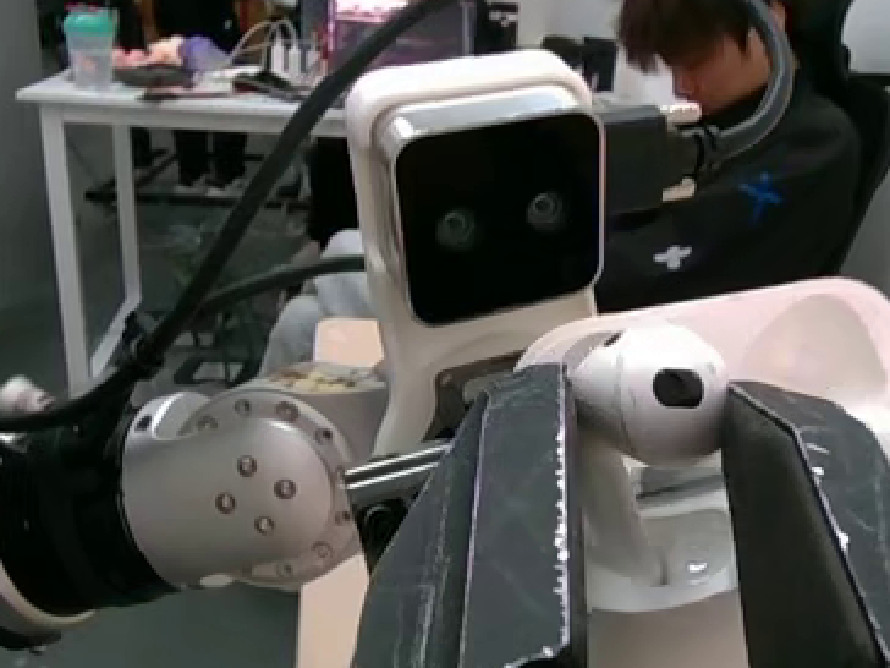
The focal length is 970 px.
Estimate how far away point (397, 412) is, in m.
0.19
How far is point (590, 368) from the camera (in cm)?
10.5
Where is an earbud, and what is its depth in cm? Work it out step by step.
Pixel: (649, 387)
Edges: (649, 326), (649, 463)
Size in the image = 463 − 326 = 137 px
Real size ≈ 1.5 cm
Depth = focal length × real size / size in the image = 970 × 1.5 / 137 = 10.6 cm
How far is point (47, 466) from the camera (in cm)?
26.5
